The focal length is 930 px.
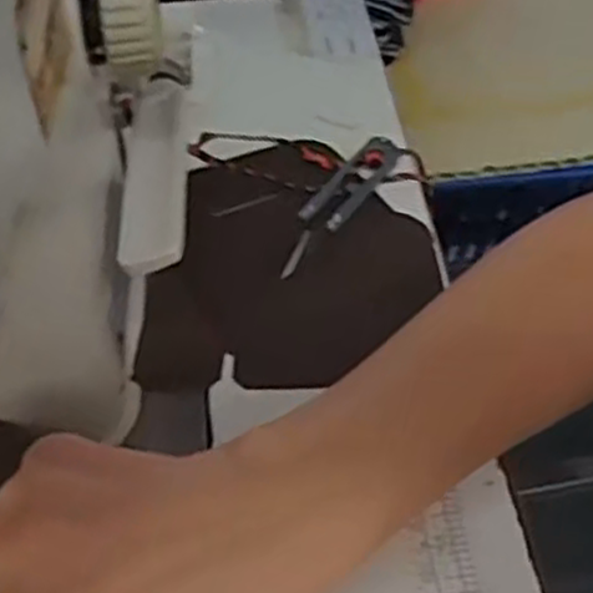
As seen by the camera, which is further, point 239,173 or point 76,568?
point 239,173

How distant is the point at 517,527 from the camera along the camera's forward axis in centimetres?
33.5

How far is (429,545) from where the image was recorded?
1.083 feet

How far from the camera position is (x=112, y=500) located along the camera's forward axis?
0.24 meters

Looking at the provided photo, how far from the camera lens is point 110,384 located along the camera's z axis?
1.174 feet

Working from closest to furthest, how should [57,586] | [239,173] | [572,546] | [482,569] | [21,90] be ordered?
[57,586]
[21,90]
[482,569]
[239,173]
[572,546]

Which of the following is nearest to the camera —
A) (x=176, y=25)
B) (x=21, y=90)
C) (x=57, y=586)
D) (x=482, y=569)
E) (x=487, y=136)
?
(x=57, y=586)

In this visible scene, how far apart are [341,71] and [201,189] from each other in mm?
143

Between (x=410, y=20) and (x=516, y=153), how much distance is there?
0.412 ft

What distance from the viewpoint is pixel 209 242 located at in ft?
1.44

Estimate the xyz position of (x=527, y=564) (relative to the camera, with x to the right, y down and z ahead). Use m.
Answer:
(0.082, 0.095, 0.325)

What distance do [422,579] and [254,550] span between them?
0.10 m

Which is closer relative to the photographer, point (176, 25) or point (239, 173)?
point (239, 173)

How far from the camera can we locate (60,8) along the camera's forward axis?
30.7 centimetres

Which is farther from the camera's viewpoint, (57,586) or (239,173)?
(239,173)

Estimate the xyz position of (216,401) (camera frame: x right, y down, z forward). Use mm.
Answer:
(-34, 44, 385)

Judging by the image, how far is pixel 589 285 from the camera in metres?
0.32

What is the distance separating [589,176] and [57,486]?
0.51m

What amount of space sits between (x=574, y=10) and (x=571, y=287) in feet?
1.95

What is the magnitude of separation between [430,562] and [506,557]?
0.091ft

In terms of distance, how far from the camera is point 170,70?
0.54 meters

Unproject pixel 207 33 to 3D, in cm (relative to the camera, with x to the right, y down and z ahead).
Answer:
(-5.5, -16.1, 57.2)

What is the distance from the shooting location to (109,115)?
0.41 meters
